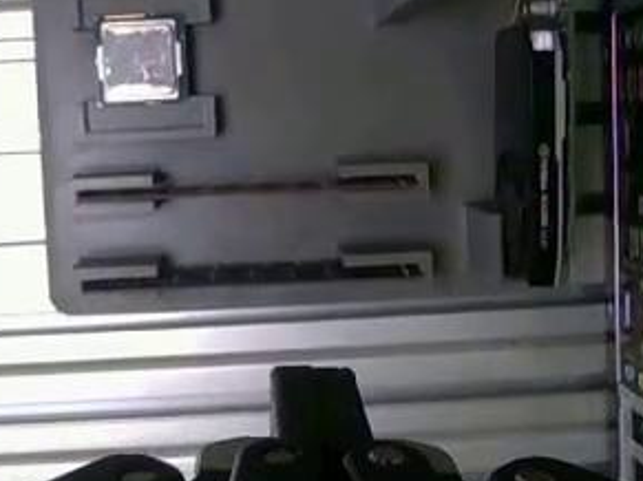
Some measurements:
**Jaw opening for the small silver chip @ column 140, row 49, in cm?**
3.3 cm

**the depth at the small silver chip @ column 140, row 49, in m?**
0.350 m

